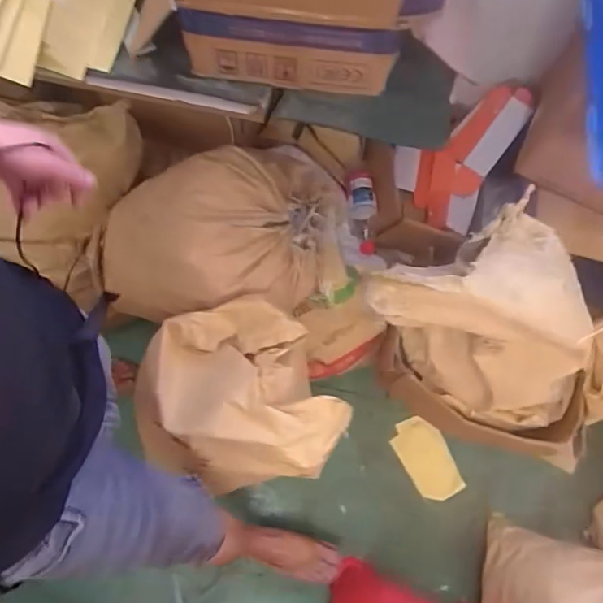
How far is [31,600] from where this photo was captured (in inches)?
47.90

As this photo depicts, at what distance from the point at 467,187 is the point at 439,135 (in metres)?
0.484

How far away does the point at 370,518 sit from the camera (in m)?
1.328

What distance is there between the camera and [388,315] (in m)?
0.866

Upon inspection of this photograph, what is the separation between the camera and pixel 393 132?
791 mm

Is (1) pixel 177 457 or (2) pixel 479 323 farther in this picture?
(1) pixel 177 457

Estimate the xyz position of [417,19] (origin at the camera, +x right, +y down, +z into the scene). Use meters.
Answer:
(0.143, -0.348, 0.637)

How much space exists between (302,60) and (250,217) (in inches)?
12.66

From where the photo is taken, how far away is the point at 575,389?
1.147m

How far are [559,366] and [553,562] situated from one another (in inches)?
18.71

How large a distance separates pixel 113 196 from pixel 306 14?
2.177ft

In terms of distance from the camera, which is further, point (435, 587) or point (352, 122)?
point (435, 587)

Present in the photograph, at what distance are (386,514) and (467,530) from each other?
208mm

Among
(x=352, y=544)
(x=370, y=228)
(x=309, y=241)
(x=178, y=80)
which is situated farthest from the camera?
(x=352, y=544)

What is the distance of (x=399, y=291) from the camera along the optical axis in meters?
0.803

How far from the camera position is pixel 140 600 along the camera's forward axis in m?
1.241

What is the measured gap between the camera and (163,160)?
3.868 feet

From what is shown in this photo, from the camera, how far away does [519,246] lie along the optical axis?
2.776 ft

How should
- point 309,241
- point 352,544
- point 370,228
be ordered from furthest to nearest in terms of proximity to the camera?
point 352,544
point 370,228
point 309,241

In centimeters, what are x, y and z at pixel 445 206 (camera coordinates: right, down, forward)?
(35.1, -23.2, 125.4)

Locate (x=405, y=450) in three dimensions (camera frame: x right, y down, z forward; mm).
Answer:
(275, 396, 1370)

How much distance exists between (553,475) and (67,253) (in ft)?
4.430

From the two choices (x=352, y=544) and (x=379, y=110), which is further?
(x=352, y=544)
